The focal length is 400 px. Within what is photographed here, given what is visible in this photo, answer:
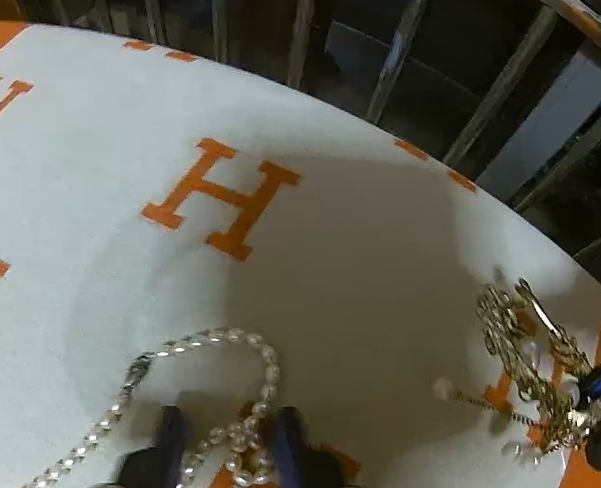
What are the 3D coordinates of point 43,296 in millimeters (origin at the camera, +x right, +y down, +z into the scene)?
(-93, 16, 124)

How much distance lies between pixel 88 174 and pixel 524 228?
0.202 metres

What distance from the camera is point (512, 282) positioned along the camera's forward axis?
0.164m

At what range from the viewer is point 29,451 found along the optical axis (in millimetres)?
99

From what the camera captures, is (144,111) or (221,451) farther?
(144,111)

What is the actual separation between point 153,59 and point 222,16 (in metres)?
0.366

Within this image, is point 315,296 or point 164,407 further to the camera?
point 315,296

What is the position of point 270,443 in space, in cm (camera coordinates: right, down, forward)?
(-0.8, 6.3, 11.6)

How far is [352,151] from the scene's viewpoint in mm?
176

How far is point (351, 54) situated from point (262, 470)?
1.535ft

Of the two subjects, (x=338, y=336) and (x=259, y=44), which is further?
(x=259, y=44)

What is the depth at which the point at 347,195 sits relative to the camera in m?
0.165

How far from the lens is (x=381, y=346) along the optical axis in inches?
5.49

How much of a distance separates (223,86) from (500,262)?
0.492 feet

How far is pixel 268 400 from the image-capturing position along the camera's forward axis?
0.123m

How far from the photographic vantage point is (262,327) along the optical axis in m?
0.134

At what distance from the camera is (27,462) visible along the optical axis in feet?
0.319
